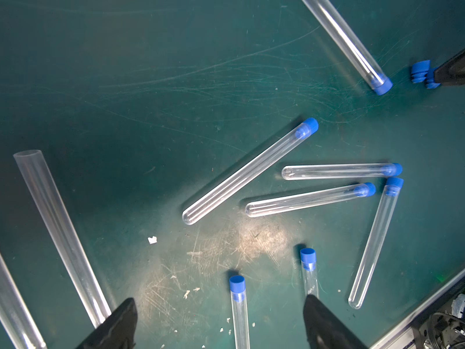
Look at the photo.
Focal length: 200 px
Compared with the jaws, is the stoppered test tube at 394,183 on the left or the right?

right

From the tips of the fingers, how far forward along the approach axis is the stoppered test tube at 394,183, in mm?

151 mm

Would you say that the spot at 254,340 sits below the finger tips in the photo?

yes

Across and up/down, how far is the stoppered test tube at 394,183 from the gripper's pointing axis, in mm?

right by 214 mm, then down by 20 mm

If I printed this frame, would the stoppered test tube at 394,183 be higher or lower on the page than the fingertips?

higher

